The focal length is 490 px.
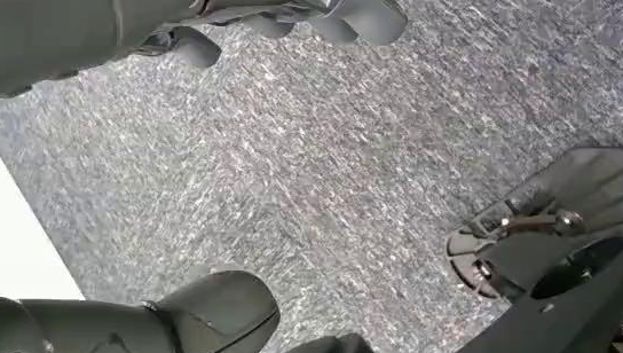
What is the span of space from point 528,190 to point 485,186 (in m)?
0.052

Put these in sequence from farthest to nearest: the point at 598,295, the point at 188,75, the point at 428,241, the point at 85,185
the point at 85,185
the point at 188,75
the point at 428,241
the point at 598,295

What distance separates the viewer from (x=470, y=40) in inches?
23.32

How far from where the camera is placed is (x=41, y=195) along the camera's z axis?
3.909ft

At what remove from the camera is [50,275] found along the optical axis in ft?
3.973

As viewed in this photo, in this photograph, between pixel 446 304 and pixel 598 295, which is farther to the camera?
pixel 446 304

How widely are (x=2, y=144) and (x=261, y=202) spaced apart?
0.865 metres

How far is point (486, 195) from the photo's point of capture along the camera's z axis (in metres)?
0.622

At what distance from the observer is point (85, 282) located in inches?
45.64

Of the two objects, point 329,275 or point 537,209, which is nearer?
point 537,209

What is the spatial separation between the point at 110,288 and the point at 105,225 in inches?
6.10

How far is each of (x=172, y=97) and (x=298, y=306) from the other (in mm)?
431

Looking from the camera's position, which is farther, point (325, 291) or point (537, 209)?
point (325, 291)

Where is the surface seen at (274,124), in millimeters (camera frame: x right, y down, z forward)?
(-59, -82, 769)

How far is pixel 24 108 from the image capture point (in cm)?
115.8

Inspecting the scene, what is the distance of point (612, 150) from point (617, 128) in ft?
0.080

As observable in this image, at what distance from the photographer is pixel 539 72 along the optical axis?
56.2 cm

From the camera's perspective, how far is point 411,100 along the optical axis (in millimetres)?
646

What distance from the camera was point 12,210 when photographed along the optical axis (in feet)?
4.057

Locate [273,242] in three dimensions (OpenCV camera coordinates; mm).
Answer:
(-65, 109, 821)

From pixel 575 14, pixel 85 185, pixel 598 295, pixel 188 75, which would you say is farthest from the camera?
pixel 85 185

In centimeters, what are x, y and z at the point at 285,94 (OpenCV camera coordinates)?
(-4.0, -12.5, 74.5)

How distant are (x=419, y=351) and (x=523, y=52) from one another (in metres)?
0.431
